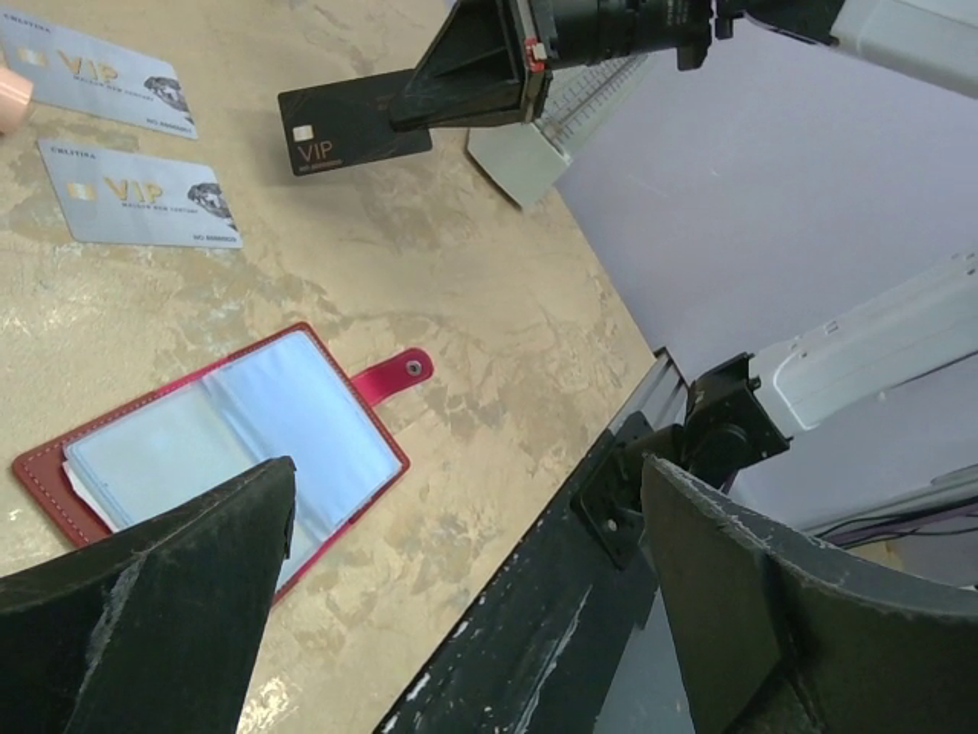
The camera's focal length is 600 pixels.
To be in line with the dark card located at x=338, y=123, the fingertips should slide 0.087 m to the left.
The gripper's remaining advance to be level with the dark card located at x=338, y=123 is 0.271 m.
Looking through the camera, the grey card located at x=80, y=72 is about 0.297 m away.
